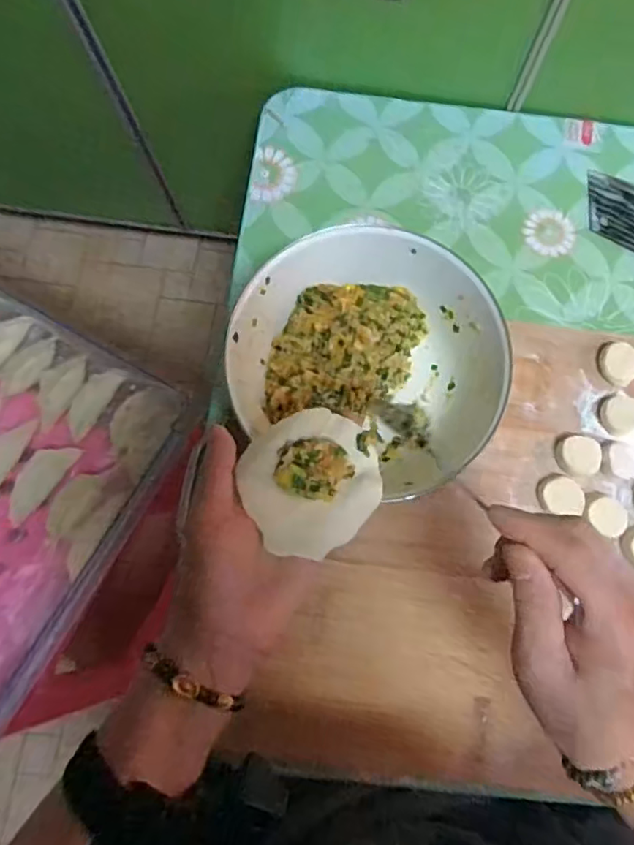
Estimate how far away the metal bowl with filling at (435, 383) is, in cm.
46.0
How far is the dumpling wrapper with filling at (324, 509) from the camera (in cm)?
35.8
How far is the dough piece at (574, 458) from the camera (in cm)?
48.1
